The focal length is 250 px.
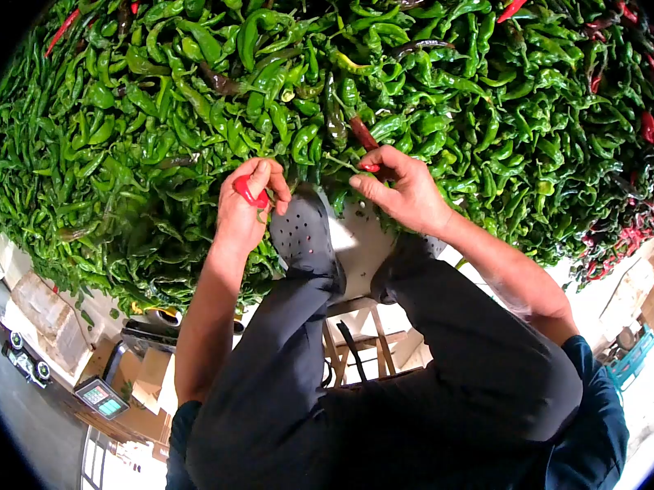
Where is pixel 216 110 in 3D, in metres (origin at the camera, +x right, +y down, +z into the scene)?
(-0.164, -0.195, 0.301)

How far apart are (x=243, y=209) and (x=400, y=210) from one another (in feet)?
0.601

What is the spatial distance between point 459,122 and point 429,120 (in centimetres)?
9.0

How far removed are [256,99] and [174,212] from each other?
27.2 cm

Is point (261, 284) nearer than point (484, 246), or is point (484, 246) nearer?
point (484, 246)

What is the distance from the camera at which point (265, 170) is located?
28.9 centimetres

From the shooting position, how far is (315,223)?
46.4 cm

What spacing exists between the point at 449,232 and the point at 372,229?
0.822 ft

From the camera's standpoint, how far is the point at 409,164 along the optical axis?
0.846 ft

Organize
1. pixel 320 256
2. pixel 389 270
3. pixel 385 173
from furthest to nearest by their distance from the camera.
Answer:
pixel 389 270 > pixel 320 256 > pixel 385 173

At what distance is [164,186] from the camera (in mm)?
376

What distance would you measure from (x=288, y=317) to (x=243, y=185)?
169 mm

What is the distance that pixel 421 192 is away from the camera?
0.866 feet

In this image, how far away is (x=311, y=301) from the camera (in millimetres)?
347

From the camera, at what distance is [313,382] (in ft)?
0.784

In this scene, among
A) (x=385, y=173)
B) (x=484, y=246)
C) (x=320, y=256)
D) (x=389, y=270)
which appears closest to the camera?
(x=484, y=246)

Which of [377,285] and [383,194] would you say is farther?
[377,285]

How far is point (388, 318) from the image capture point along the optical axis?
779mm

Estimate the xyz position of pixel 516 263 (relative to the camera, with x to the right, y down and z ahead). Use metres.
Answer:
(0.247, 0.024, 0.259)

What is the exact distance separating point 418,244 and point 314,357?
305 millimetres

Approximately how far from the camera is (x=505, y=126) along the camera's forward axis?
0.328 m

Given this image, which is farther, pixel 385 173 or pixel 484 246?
pixel 385 173

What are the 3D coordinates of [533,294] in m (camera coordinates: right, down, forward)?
(0.271, 0.065, 0.243)
